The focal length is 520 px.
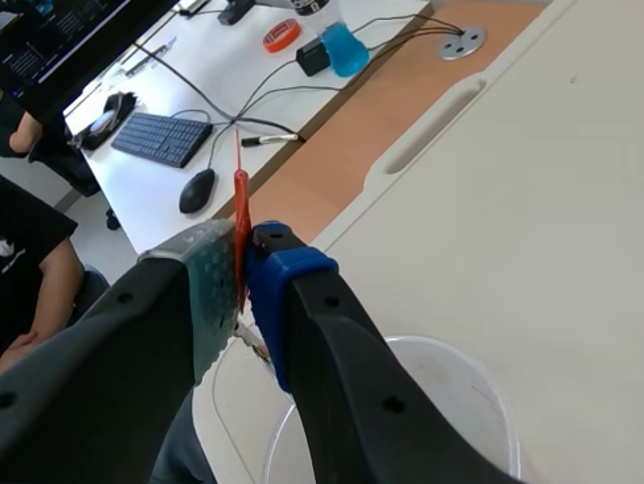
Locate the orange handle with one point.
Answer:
(242,222)

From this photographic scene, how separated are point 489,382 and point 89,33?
1.18 m

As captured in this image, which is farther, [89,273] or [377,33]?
[89,273]

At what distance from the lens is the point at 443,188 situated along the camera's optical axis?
0.35 m

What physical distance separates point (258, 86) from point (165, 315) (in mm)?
1043

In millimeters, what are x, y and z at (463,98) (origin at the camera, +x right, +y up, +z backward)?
(110, 112, -408)

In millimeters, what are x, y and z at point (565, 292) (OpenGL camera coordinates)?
(123, -26, -268)

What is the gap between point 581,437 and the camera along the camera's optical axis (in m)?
0.23

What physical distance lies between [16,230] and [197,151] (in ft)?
1.44

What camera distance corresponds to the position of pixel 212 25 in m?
1.49

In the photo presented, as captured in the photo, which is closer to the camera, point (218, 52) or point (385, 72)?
point (385, 72)

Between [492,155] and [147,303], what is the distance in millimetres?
301

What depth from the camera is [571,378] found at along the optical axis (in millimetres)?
243

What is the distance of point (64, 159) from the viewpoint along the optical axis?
7.573 feet

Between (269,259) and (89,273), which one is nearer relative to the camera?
(269,259)

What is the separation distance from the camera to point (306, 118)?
2.961ft

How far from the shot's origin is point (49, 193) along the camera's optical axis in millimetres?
3020

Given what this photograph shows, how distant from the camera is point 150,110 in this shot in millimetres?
1333

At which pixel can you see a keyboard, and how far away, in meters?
(163,136), 1.157 meters
